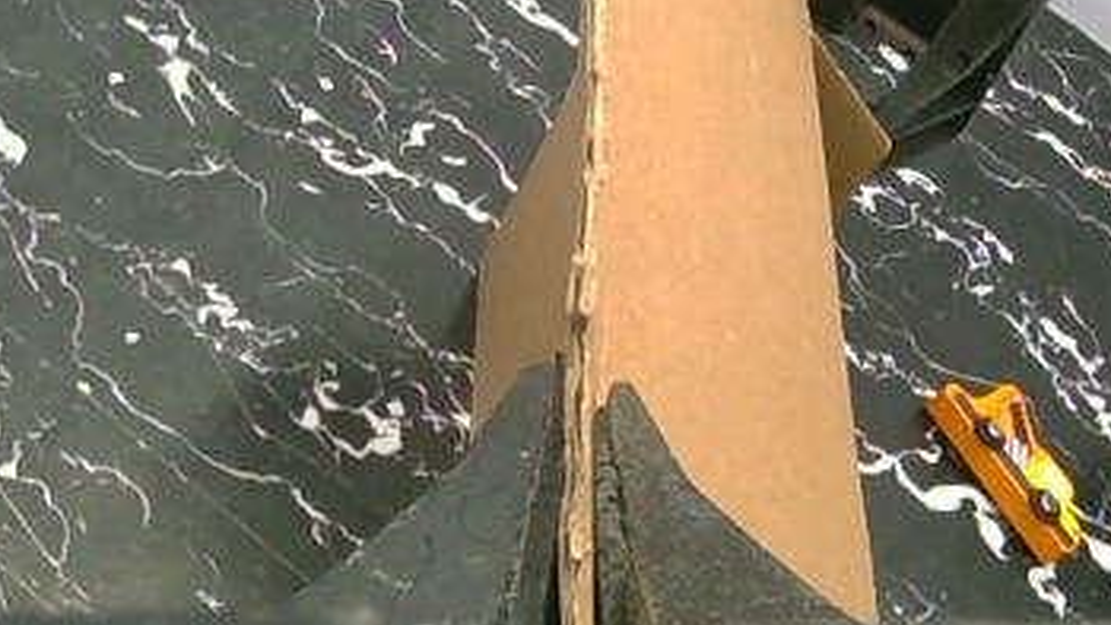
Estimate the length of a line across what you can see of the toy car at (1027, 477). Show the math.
Real size ≈ 8.1 cm
Edges: (974, 398), (1076, 551)
Size in pixels = √((1076 - 974)² + (551 - 398)²) = 184 px
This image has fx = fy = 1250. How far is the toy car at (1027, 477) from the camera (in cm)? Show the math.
Distance from the camera = focal length × real size / size in pixels = 1250 × 8.1 / 184 = 55.0 cm
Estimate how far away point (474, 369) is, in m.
0.516
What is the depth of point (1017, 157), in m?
0.712
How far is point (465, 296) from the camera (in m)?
0.533
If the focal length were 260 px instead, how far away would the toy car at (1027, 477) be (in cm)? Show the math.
Distance from the camera = focal length × real size / size in pixels = 260 × 8.1 / 184 = 11.4 cm
